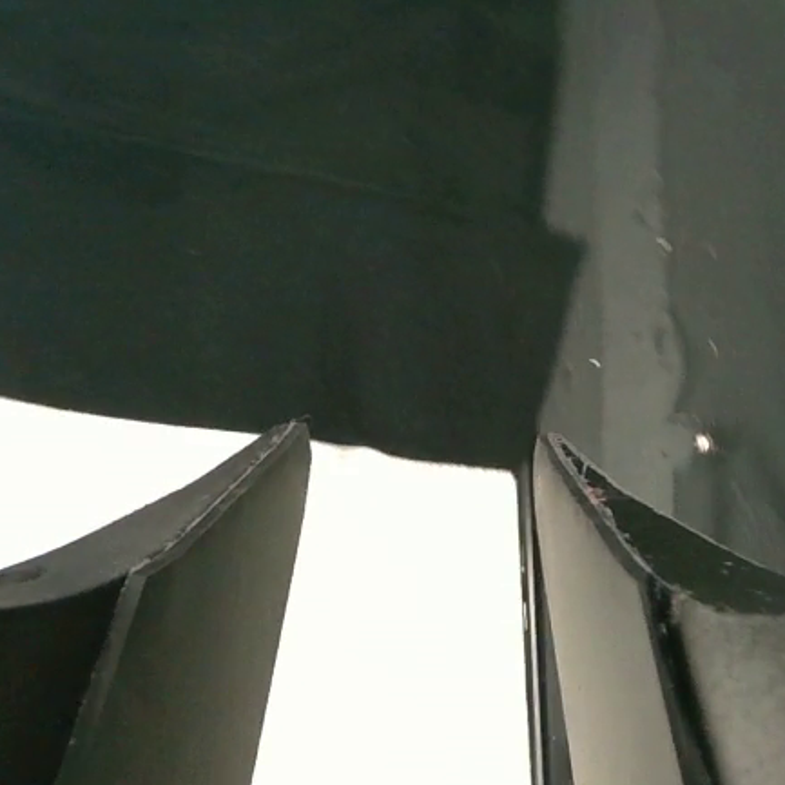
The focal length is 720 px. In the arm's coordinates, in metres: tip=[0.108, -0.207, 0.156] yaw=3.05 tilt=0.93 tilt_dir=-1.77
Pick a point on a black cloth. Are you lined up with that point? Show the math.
Black cloth: pixel (202, 176)
Going straight down, the gripper lands at: (383, 419)
Offset right in the picture: about -0.074 m
Offset up in the picture: about 0.098 m
Picture right, in the arm's axes = (cos(yaw), sin(yaw)) = (cos(3.05), sin(3.05)) = (-0.996, 0.091)
Picture up, in the arm's axes = (-sin(yaw), cos(yaw)) = (-0.091, -0.996)
Move = offset right * picture right + offset up * picture up = -0.074 * (-0.996, 0.091) + 0.098 * (-0.091, -0.996) = (0.065, -0.104) m
Goal = tip + move = (0.108, -0.207) + (0.065, -0.104) = (0.173, -0.311) m
Length of the move = sqrt(0.065^2 + (-0.104)^2) = 0.123 m
Lined up (within 0.02 m)? 0.123 >= 0.02, so no
